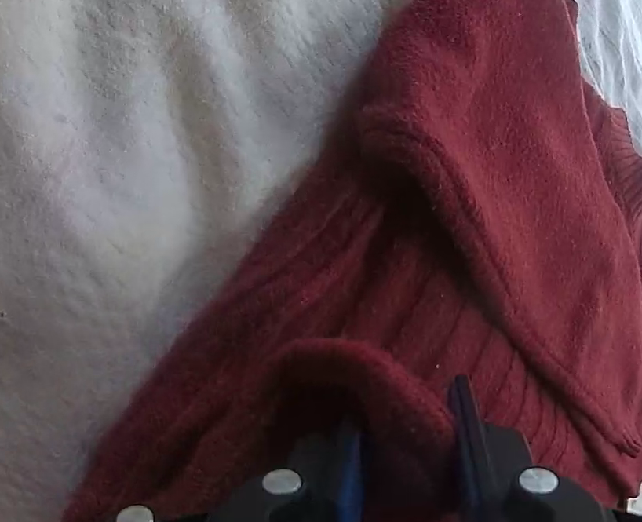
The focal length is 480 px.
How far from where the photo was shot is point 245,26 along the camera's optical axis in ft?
0.455

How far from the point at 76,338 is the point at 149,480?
1.67 inches

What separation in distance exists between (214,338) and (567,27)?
0.757ft

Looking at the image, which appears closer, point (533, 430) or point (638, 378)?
point (533, 430)

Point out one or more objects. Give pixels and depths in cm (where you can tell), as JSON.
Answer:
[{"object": "dark red knitted sweater", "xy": [486, 200], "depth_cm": 17.8}, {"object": "bedspread", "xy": [15, 74]}]

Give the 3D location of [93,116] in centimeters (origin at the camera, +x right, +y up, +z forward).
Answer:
(-6.1, 3.7, 11.3)

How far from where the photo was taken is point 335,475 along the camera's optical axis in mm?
84

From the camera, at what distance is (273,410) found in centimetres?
11.8

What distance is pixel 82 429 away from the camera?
0.115m

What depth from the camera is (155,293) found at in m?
0.127

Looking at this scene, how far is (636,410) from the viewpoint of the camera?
0.349m

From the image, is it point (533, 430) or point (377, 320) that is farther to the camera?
point (533, 430)

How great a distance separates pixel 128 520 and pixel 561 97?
0.874 feet

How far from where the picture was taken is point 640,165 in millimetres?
323

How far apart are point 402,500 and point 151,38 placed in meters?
0.137

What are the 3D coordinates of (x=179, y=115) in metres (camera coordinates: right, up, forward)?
(-0.041, 0.041, 0.129)

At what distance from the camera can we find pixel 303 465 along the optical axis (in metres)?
0.088

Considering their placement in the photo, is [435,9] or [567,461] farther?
[567,461]
